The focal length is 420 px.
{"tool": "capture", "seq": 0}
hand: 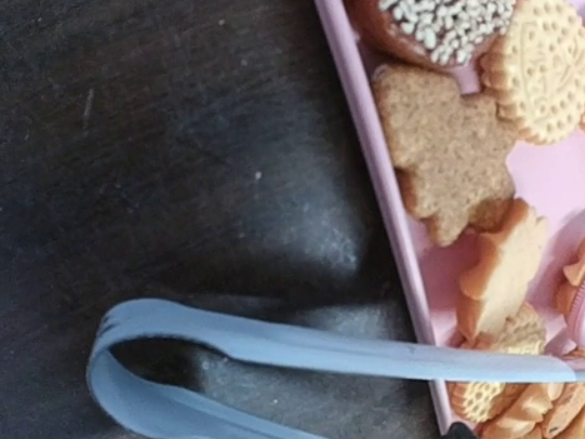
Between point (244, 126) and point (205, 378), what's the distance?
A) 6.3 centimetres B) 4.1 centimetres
A)
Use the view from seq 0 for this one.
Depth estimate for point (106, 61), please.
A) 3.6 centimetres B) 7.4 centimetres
B)
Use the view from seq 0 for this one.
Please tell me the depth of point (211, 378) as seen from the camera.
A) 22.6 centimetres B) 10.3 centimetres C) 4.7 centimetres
B)
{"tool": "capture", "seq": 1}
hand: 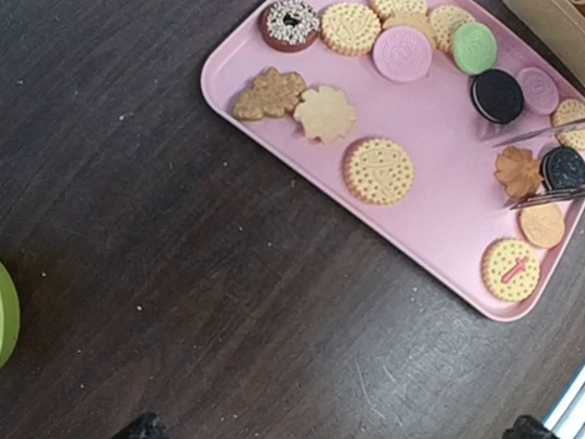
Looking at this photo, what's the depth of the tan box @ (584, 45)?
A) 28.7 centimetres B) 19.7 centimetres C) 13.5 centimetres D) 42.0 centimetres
A)
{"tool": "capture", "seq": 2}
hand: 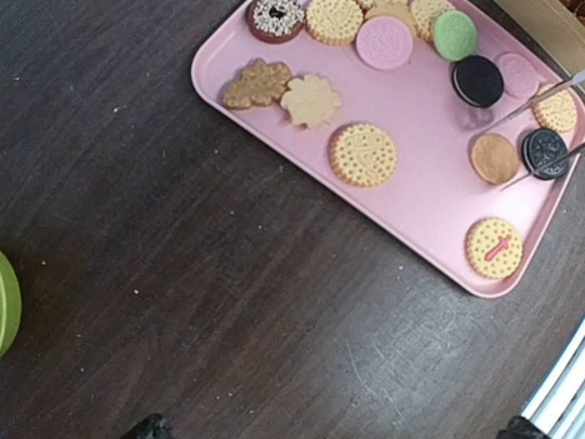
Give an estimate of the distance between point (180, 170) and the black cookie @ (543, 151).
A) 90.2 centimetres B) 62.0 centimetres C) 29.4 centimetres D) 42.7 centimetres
C)
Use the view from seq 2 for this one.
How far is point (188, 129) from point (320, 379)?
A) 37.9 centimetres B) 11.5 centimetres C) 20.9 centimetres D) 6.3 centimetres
C)
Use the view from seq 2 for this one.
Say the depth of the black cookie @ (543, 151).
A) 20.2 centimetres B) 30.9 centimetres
B)
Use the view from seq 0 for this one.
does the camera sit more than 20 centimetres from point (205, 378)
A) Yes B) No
B)
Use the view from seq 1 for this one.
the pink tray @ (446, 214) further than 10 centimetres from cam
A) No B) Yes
B)
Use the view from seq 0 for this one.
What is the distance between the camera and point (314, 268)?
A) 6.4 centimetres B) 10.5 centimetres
B)
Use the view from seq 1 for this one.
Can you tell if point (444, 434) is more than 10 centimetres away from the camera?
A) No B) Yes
B)
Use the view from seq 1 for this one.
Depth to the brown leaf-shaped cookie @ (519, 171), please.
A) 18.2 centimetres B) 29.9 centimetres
B)
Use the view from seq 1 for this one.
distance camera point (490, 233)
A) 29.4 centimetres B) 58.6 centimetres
A)
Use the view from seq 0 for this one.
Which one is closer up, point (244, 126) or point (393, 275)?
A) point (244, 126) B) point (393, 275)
A)
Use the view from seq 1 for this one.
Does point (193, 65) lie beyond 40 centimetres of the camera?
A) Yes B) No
B)
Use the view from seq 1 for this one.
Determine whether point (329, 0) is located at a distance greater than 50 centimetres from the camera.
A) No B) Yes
A)
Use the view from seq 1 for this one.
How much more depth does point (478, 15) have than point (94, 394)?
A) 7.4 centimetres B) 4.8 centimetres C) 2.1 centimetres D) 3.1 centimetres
B)
